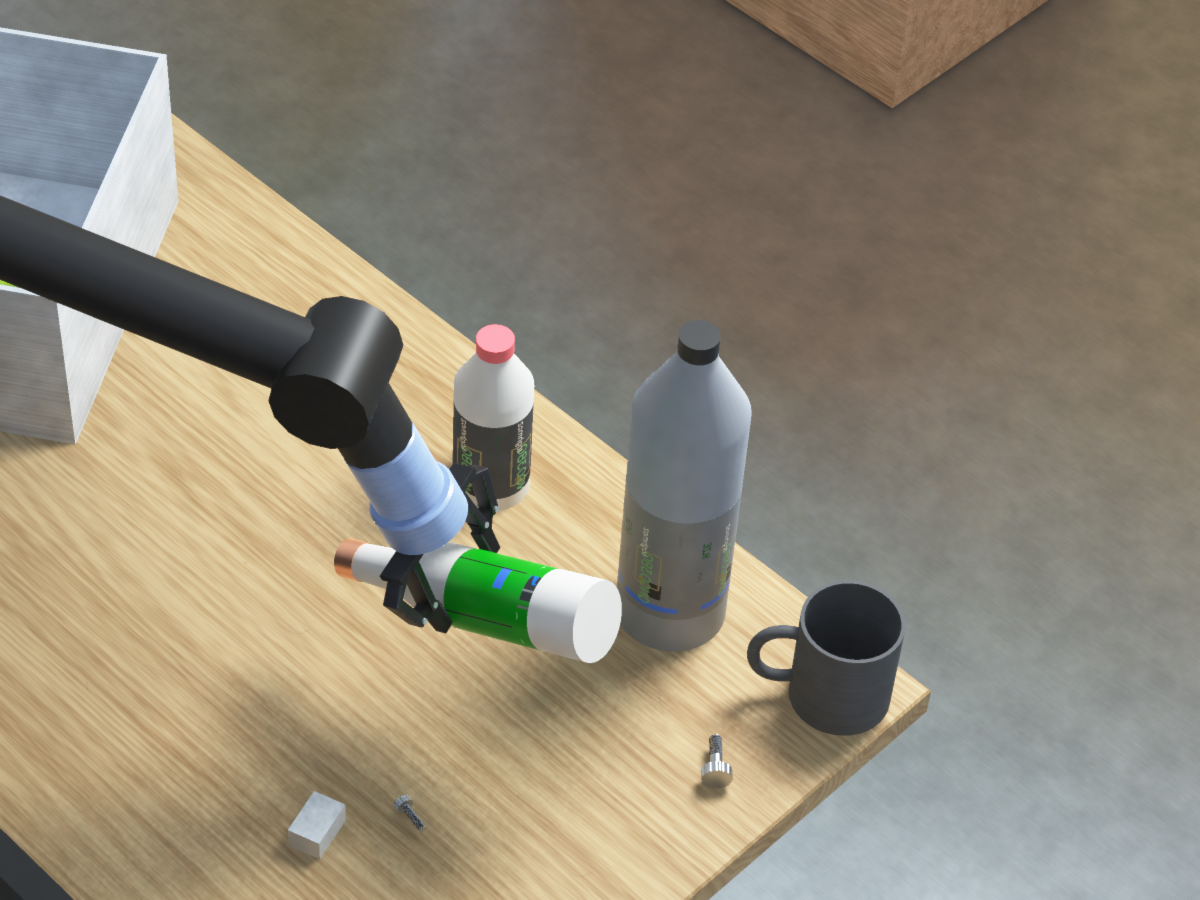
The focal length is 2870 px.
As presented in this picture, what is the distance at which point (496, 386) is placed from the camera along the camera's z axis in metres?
2.238

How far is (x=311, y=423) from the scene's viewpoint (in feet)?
6.266

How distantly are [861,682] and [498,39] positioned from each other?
6.060ft

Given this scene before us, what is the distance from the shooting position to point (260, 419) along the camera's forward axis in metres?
2.388

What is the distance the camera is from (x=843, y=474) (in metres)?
3.330

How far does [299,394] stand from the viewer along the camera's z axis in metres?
1.892

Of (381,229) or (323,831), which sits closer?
(323,831)

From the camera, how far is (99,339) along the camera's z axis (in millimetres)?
2377

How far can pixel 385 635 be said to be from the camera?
2.243m

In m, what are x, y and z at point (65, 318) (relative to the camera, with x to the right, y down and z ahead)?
(-0.423, -0.104, 2.268)

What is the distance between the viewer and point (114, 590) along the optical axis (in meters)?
2.260

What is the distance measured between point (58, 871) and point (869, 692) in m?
0.615

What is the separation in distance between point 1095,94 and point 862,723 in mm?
1807

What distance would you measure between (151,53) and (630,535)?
62.4 cm

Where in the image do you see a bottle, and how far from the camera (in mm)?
(682, 495), 2107 mm

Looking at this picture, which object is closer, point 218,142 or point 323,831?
point 323,831

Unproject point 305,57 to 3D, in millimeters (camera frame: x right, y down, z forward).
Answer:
(-388, -517, 3775)

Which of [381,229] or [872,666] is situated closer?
[872,666]
